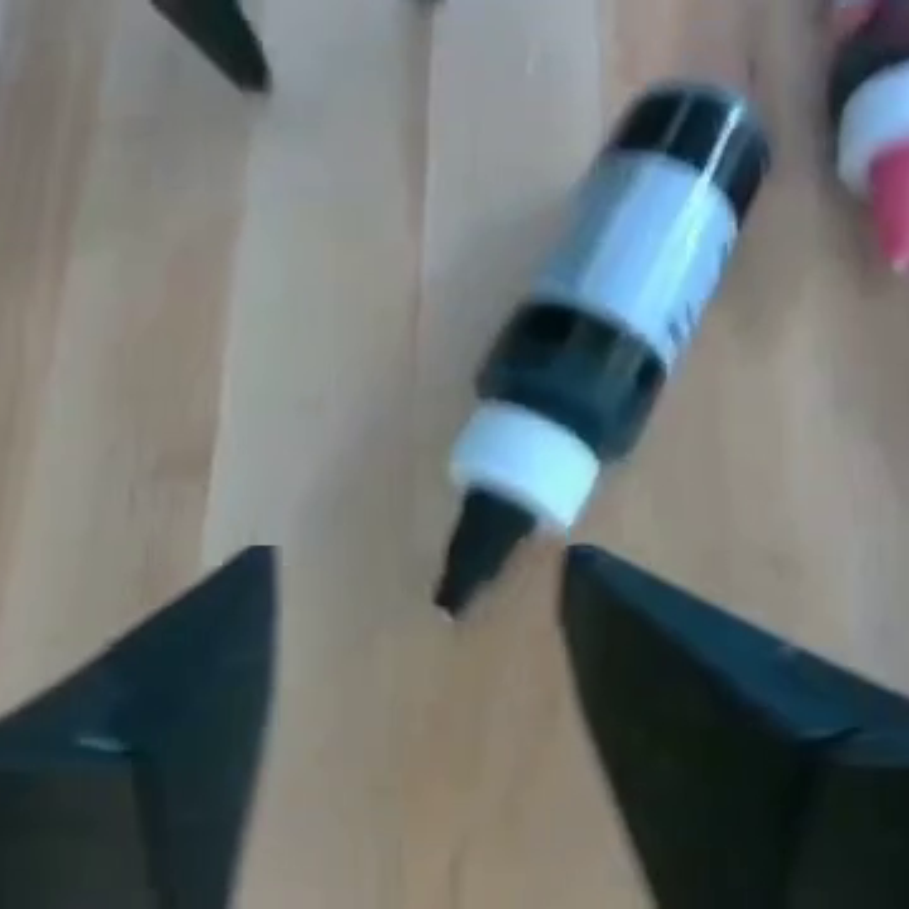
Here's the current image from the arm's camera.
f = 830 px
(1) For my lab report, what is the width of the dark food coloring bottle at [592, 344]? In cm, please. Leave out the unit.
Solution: 3.1
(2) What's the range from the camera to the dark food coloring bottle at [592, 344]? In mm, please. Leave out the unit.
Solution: 154
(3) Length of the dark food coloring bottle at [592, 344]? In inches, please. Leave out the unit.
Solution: 4.7
